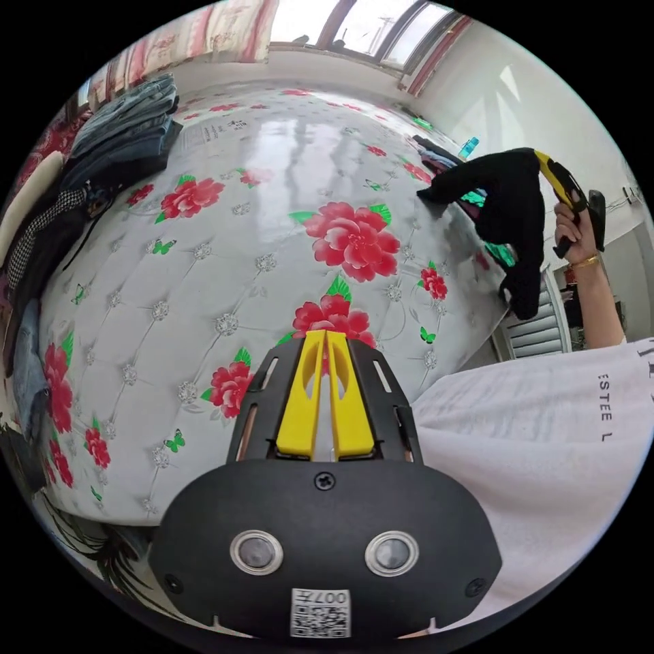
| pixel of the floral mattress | (272, 225) |
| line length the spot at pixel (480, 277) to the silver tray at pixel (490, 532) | Not in this picture |
